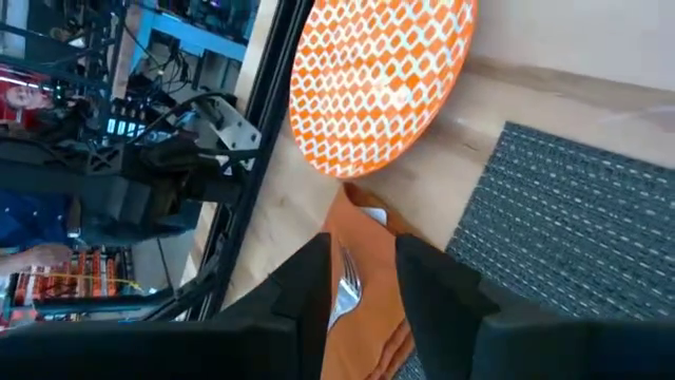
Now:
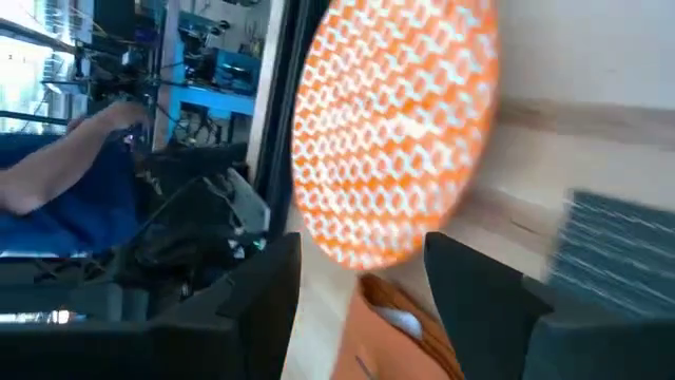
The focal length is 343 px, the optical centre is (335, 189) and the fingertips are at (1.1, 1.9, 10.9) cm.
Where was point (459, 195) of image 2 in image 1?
[429, 121]
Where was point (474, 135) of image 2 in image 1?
[447, 78]
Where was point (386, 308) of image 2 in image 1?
[363, 205]
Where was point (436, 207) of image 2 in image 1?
[411, 130]
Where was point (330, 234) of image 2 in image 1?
[319, 153]
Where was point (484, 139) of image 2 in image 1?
[454, 81]
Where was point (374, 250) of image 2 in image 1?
[357, 163]
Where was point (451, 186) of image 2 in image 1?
[425, 115]
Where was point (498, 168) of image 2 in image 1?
[459, 105]
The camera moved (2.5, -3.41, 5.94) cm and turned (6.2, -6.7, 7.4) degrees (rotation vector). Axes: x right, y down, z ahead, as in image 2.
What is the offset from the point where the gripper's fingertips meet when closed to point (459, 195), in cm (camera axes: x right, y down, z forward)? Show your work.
In image 1: (429, 121)
Lens distortion: small
Without the rotation = (429, 121) rotated by (-6.2, 6.7, -7.4) degrees = (464, 143)
Parallax in y = 143 - 195 = -52 px
Pixels from centre = 143 - 189 = -46 px
Depth = (focal length × move down - pixels from centre × move ahead) / parallax = (343 × (-3.41) - (-46) × 5.94) / (-52) = (-1169.63 - (-273.24)) / (-52) = -896.39 / (-52) = 17.2 cm
Right of the camera = (x - centre x) × depth / focal length = (459 - 335) × 17.2 / 343 = 6.2 cm
Down from the camera = (y - centre y) × depth / focal length = (195 - 189) × 17.2 / 343 = 0.3 cm
Offset = (right, down, depth) - fingertips = (6.2, 0.3, 17.2) - (1.1, 1.9, 10.9) = (5.1, -1.6, 6.3) cm
Between the fingers? no
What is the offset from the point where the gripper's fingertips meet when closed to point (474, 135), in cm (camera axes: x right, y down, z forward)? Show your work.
In image 1: (447, 78)
Lens distortion: small
Without the rotation = (447, 78) rotated by (-6.2, 6.7, -7.4) degrees = (476, 98)
Parallax in y = 98 - 135 = -37 px
Pixels from centre = 98 - 189 = -91 px
Depth = (focal length × move down - pixels from centre × move ahead) / parallax = (343 × (-3.41) - (-91) × 5.94) / (-37) = (-1169.63 - (-540.54)) / (-37) = -629.09 / (-37) = 17.0 cm
Right of the camera = (x - centre x) × depth / focal length = (474 - 335) × 17.0 / 343 = 6.9 cm
Down from the camera = (y - centre y) × depth / focal length = (135 - 189) × 17.0 / 343 = -2.7 cm
Offset = (right, down, depth) - fingertips = (6.9, -2.7, 17.0) - (1.1, 1.9, 10.9) = (5.8, -4.6, 6.1) cm
Between the fingers? no
